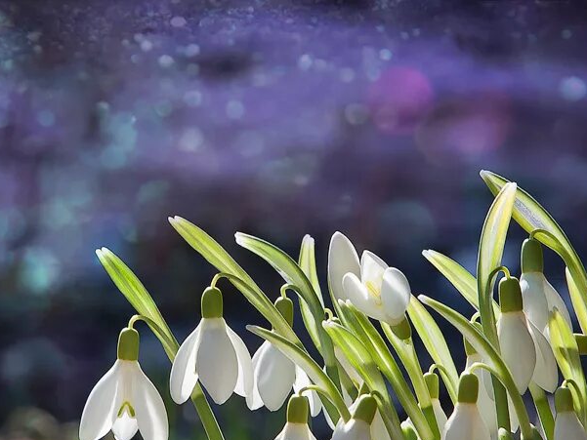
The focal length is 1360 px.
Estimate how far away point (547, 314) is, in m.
0.314
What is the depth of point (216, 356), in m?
0.315
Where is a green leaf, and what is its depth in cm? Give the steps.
Position in the image: (492, 255)
Edges: (485, 338), (502, 185)
Size in the image = √((502 - 485)² + (338 - 185)²) = 154 px
True size ≈ 3.5 cm
Depth = focal length × true size / size in the image = 1360 × 3.5 / 154 = 30.9 cm
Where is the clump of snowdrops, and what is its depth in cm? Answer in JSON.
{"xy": [398, 430], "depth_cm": 30.6}
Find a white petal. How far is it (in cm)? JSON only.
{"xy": [149, 412], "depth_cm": 32.0}
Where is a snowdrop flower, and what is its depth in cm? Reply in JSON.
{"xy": [125, 402], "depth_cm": 32.2}
